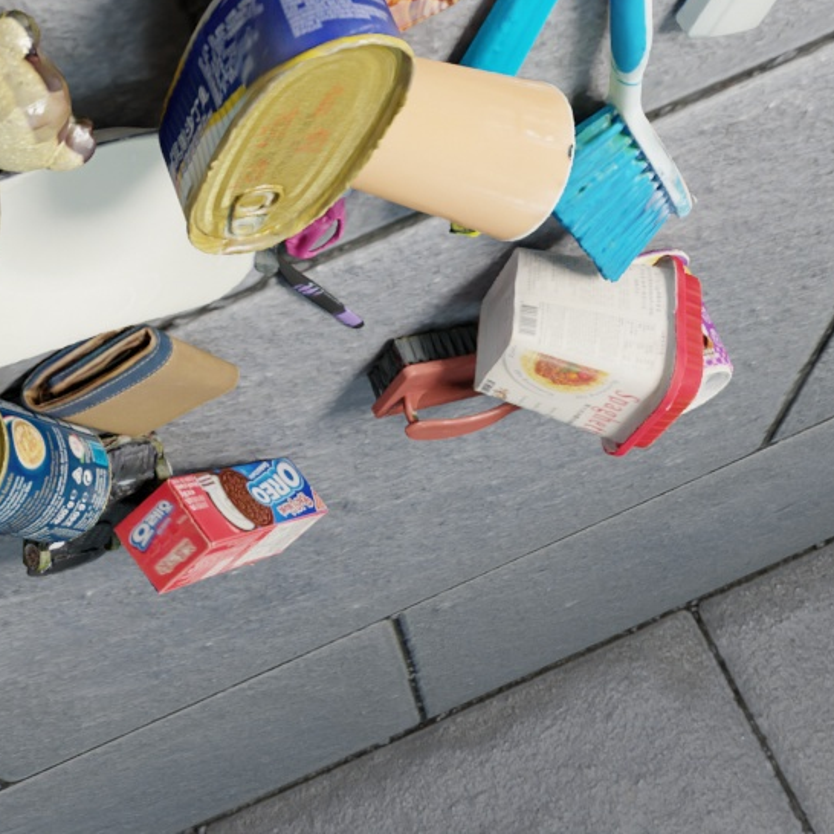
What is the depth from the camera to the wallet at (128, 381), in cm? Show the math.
Opposite edges: (20, 395), (237, 369)
Real size across the view: about 12.9 cm
Apparent size = sqrt((237 - 20)^2 + (395 - 369)^2) = 219 px
Focal length: about 1400 px
Distance from the camera = focal length * real size / apparent size = 1400 * 12.9 / 219 = 82.5 cm
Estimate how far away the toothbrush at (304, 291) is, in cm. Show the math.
Opposite edges: (263, 251), (357, 328)
Real size across the view: about 7.2 cm
Apparent size = sqrt((357 - 263)^2 + (328 - 251)^2) = 122 px
Distance from the camera = focal length * real size / apparent size = 1400 * 7.2 / 122 = 82.6 cm
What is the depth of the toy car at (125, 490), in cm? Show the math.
Opposite edges: (154, 435), (44, 575)
Real size across the view: about 12.0 cm
Apparent size = sqrt((154 - 44)^2 + (575 - 435)^2) = 178 px
Distance from the camera = focal length * real size / apparent size = 1400 * 12.0 / 178 = 94.4 cm
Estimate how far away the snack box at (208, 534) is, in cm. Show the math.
Opposite edges: (123, 548), (310, 486)
Real size across the view: about 13.9 cm
Apparent size = sqrt((310 - 123)^2 + (548 - 486)^2) = 197 px
Distance from the camera = focal length * real size / apparent size = 1400 * 13.9 / 197 = 98.8 cm
